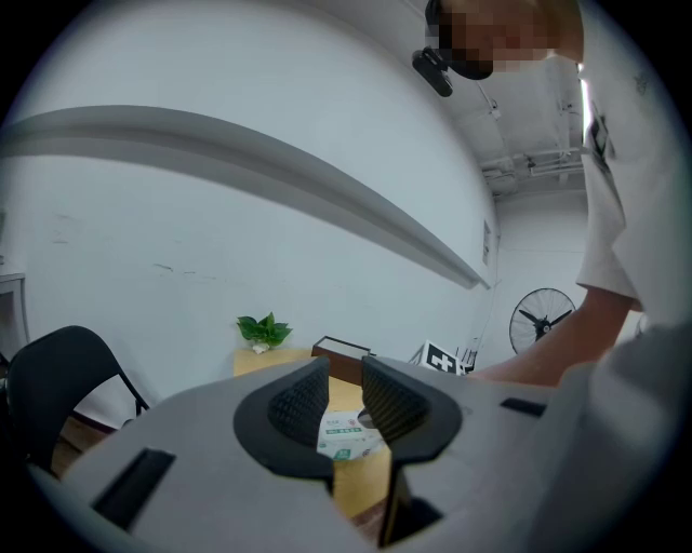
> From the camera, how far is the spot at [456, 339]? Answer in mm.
Approx. 1764 millimeters
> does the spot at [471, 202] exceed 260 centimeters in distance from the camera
No
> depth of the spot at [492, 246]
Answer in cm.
Approx. 209.3 centimeters
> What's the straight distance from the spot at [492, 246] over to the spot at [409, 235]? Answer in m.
Approx. 2.194 meters
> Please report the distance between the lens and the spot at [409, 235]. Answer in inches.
Approx. 41.6 inches
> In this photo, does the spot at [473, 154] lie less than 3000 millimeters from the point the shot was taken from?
Yes
